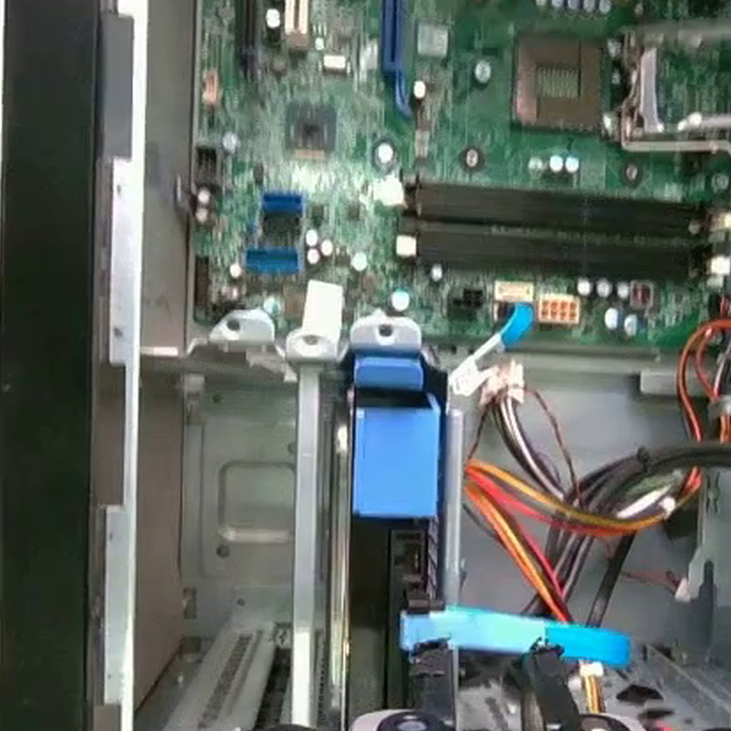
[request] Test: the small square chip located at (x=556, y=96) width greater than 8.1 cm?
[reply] no
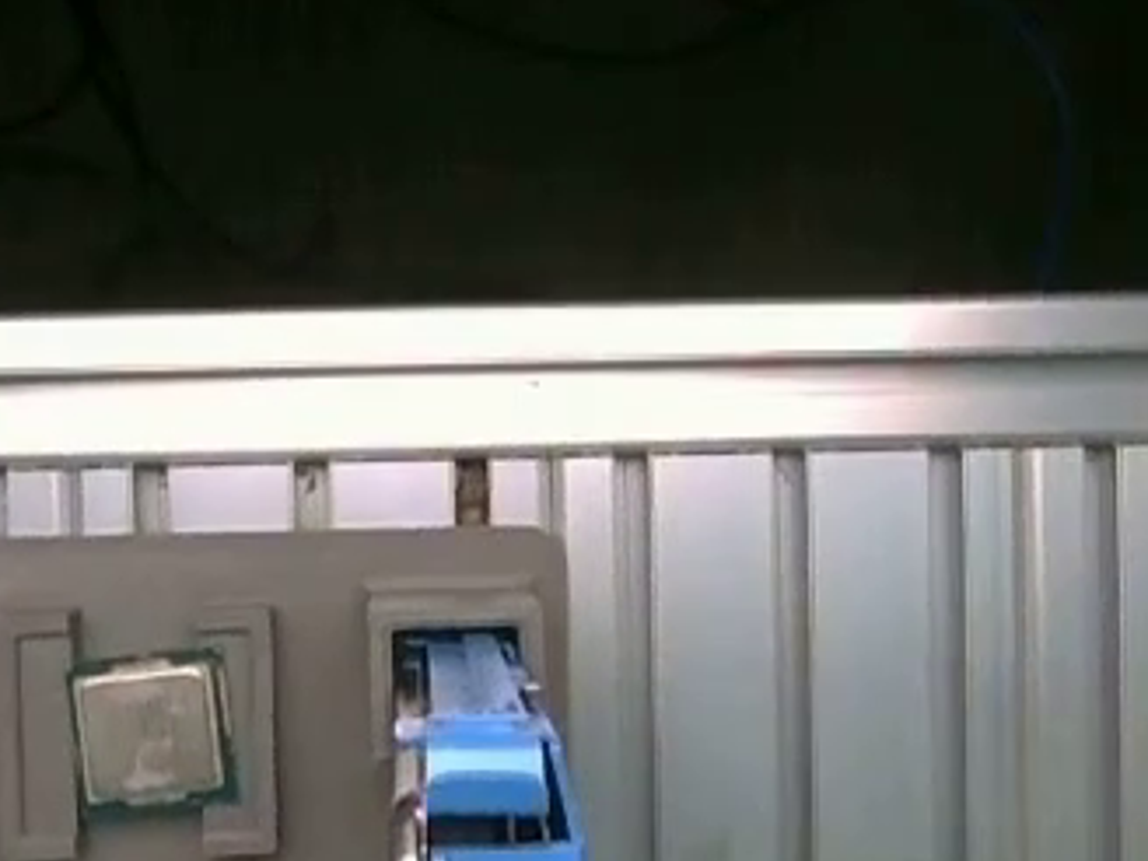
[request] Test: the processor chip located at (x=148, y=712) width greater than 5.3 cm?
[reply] no
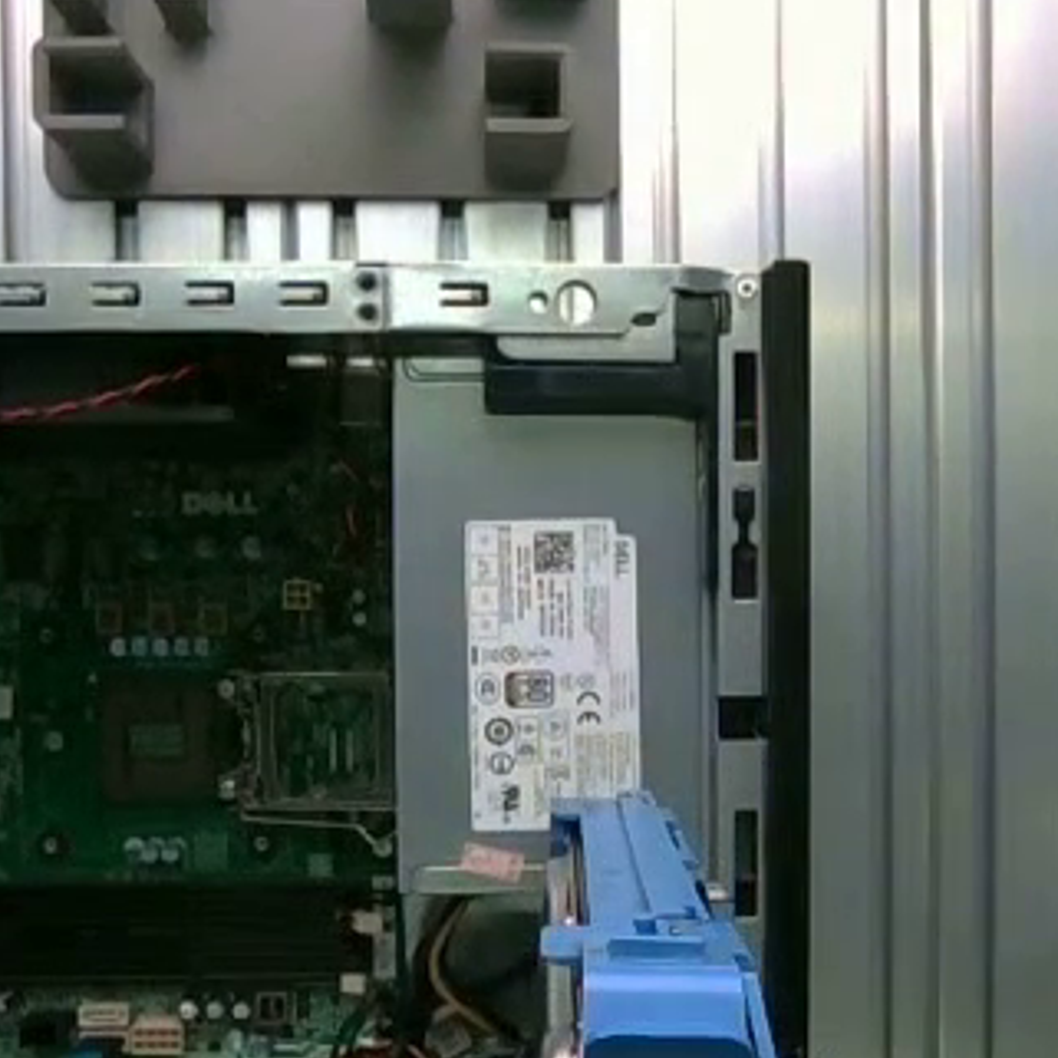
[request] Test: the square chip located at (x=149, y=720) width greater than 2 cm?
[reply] yes
